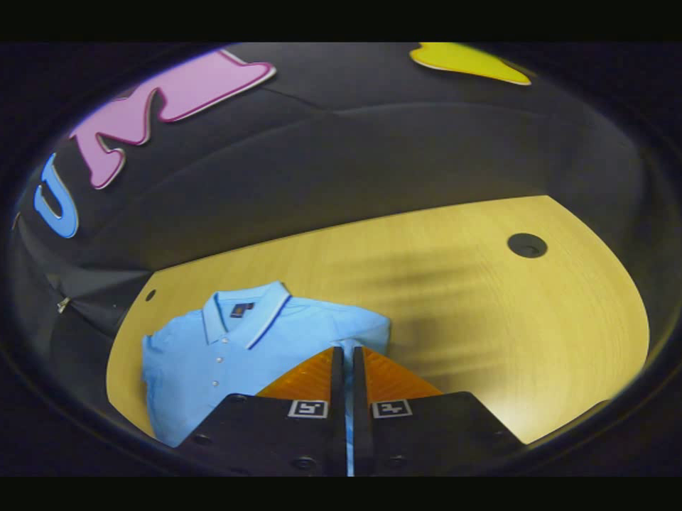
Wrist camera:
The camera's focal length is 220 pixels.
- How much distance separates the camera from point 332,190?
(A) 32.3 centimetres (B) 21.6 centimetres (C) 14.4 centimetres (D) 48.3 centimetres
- (A)
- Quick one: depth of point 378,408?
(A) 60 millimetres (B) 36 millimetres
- (A)
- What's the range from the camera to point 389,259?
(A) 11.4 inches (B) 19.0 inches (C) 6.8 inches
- (A)
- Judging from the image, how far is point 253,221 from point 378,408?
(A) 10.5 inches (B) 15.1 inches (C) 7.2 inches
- (B)
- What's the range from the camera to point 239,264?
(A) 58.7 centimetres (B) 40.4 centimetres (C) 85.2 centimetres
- (B)
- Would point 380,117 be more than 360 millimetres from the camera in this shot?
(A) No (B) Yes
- (A)
